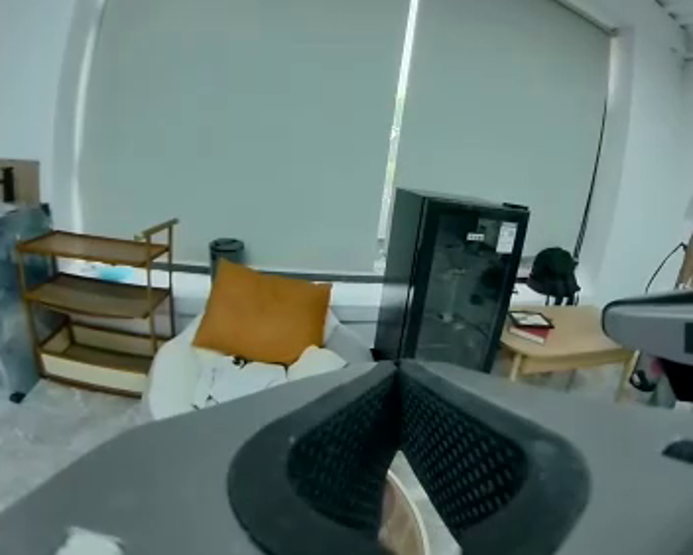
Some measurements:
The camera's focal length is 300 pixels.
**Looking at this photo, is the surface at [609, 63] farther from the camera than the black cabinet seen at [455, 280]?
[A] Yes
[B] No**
[A] Yes

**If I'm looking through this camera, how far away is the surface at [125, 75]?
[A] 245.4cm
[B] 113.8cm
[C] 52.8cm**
[B] 113.8cm

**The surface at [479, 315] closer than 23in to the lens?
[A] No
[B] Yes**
[A] No

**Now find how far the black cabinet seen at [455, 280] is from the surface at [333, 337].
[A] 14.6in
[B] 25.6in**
[B] 25.6in

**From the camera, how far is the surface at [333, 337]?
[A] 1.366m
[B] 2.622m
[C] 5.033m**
[A] 1.366m

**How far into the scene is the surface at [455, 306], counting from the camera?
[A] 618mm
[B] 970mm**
[B] 970mm

